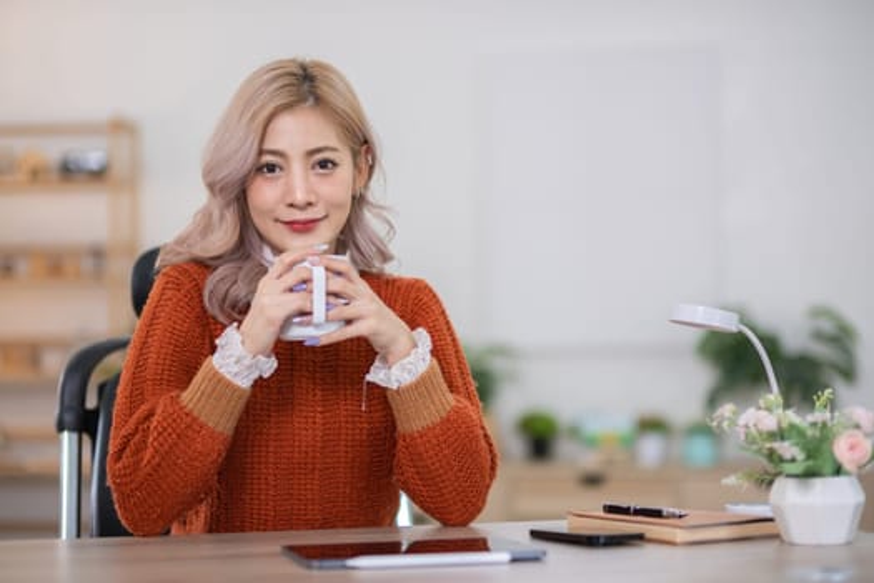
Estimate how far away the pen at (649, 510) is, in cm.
226.9
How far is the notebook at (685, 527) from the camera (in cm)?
220.8
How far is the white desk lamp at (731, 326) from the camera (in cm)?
224.0
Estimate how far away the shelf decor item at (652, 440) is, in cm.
618.0
